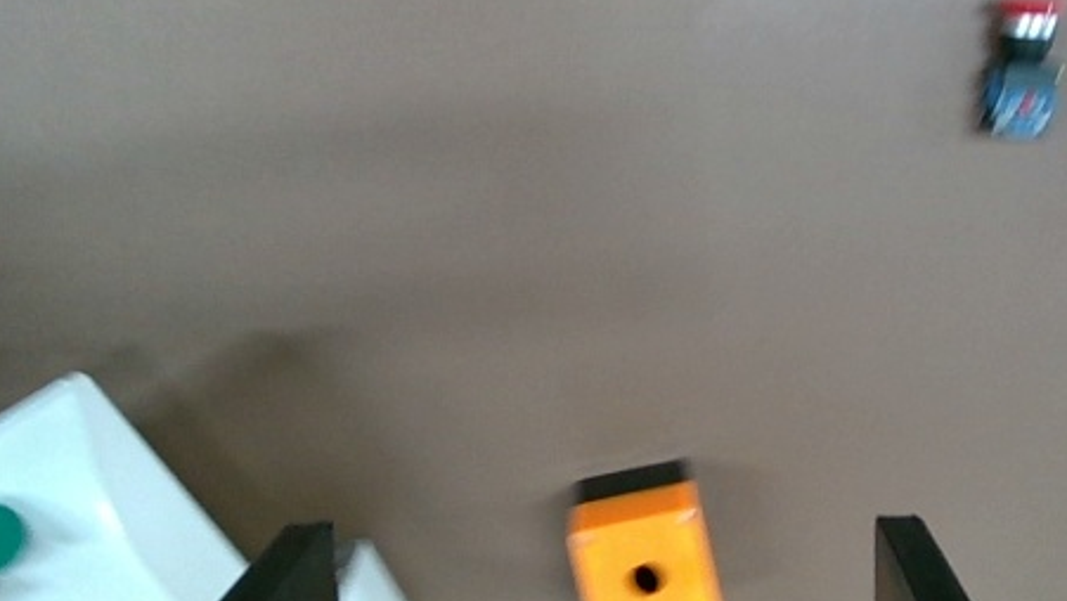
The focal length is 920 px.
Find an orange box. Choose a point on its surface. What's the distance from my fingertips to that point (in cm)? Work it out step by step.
Where the fingertips would meet: pixel (605, 536), depth ≈ 16.4 cm
Orange box: pixel (637, 535), depth ≈ 52.3 cm
Forward = object depth - fingertip depth = 52.3 - 16.4 = 35.9 cm
Right of the fingertips ≈ -0.5 cm
Down from the fingertips ≈ 13.1 cm
Straight-line distance = sqrt(forward^2 + right^2 + down^2) = sqrt(35.9^2 + (-0.5)^2 + 13.1^2) = 38.2 cm
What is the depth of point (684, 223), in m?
0.55
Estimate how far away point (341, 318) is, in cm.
55.2
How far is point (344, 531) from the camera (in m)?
0.58
